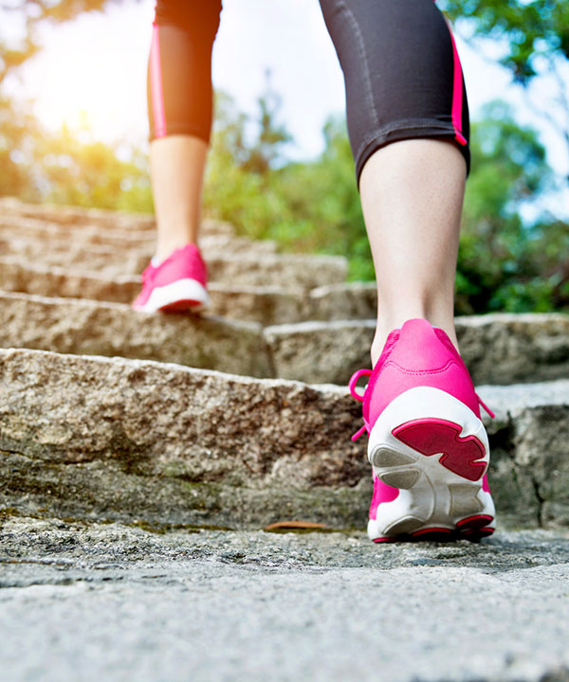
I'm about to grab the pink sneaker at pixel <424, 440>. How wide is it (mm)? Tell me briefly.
The real-world width of the pink sneaker at pixel <424, 440> is close to 101 millimeters.
